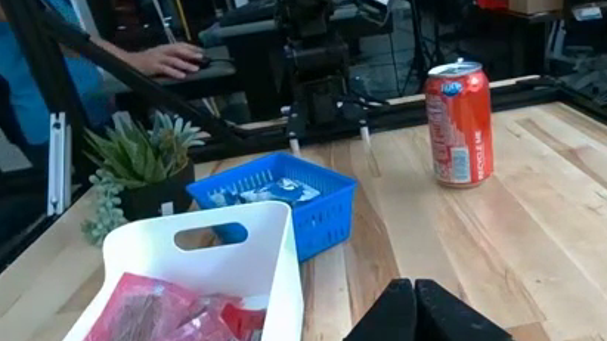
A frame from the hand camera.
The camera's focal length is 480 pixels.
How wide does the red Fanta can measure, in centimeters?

Approximately 6.2 centimeters

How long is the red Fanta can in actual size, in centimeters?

Approximately 12.6 centimeters

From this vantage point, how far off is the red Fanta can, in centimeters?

Approximately 46.9 centimeters

